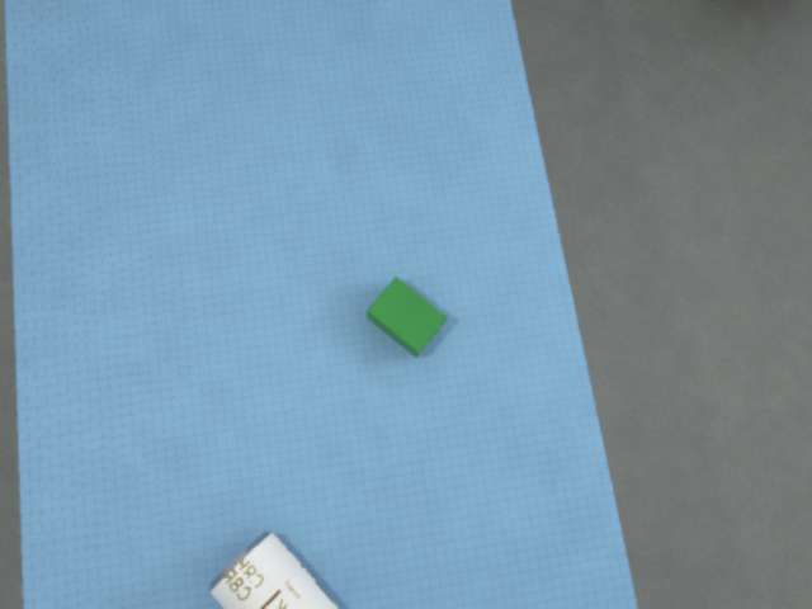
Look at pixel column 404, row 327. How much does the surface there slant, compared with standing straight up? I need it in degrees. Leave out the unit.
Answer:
90
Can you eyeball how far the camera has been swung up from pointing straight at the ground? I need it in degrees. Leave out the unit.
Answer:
13
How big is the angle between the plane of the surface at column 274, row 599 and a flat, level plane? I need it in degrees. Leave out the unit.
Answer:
12
